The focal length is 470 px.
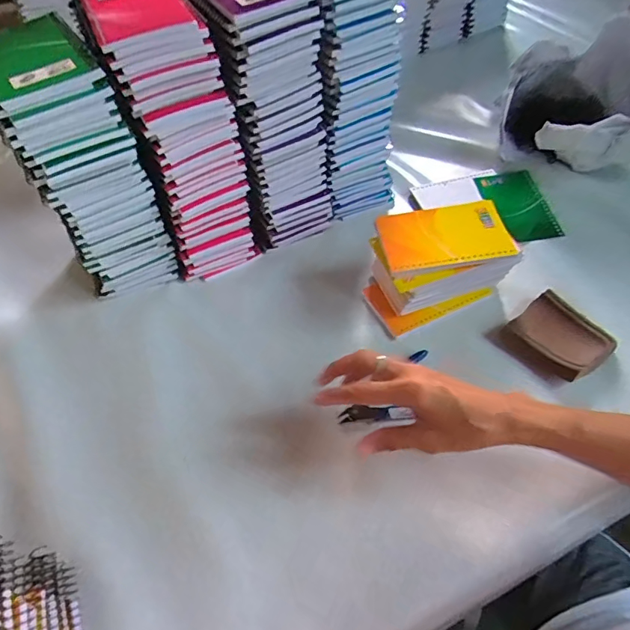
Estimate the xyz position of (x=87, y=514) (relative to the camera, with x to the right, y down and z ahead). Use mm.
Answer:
(-207, 181, 424)

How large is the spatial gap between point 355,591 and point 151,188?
42.1 centimetres

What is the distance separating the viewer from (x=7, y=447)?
1.529 feet

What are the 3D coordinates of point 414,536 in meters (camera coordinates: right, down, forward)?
(0.085, 0.189, 0.397)

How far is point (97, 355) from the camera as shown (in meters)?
0.522

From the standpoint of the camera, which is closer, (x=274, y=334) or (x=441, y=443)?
(x=441, y=443)

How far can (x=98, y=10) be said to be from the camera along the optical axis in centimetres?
42.5

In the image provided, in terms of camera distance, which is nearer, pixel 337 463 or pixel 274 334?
pixel 337 463

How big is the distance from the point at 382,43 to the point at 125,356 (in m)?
0.438

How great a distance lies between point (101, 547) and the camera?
0.406 meters

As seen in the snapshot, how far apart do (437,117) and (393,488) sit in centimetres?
62.7

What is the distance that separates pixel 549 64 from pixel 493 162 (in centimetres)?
16.4

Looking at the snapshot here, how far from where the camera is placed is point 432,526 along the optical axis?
1.320ft

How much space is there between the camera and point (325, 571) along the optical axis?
1.266 ft

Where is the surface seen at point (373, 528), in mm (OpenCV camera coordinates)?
(51, 184, 401)

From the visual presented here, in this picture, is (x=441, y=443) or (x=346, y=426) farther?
(x=346, y=426)

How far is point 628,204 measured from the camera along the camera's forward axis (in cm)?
64.1

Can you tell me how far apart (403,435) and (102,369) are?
1.107 feet

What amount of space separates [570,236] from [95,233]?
577 millimetres

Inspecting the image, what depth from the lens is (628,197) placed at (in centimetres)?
64.6

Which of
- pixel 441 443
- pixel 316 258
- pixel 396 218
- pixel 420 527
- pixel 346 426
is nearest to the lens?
pixel 441 443

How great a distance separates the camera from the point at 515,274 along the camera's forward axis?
0.564m

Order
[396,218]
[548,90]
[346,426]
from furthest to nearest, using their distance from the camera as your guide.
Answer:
[548,90] → [396,218] → [346,426]
